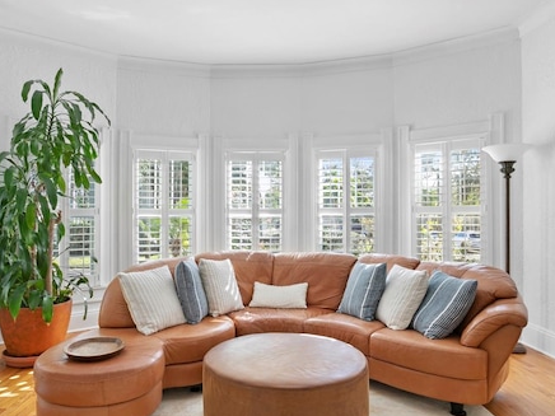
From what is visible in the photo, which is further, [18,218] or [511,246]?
[511,246]

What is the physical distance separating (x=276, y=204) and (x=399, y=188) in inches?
55.4

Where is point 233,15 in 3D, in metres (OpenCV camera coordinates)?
(-0.39, -1.71, 3.85)

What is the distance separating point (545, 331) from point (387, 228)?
175cm

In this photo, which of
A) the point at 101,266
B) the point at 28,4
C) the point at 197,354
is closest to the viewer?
the point at 197,354

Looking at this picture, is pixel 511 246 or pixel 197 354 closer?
pixel 197 354

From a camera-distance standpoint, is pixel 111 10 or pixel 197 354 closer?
pixel 197 354

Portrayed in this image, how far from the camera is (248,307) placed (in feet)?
12.6

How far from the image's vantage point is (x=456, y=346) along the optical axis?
8.90 ft

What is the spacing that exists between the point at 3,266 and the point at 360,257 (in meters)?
3.07

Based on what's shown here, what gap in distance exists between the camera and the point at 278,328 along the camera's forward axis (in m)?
3.45

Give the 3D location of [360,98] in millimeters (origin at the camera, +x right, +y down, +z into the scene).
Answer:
(959, -1265, 5049)

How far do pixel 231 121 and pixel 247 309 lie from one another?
240 cm

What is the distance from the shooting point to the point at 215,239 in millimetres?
5070

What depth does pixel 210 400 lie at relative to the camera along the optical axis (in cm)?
233

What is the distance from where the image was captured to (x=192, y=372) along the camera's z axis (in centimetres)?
296

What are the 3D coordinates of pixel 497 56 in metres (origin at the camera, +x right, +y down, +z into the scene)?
(2.18, -1.51, 4.40)

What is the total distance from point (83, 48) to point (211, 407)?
13.0ft

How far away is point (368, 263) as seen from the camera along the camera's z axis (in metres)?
3.83

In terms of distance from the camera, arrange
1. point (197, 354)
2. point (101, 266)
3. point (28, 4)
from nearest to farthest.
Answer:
point (197, 354) < point (28, 4) < point (101, 266)

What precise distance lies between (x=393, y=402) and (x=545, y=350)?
1.86 m

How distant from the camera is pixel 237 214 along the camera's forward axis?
515 centimetres

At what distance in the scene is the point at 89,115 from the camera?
4.62 metres
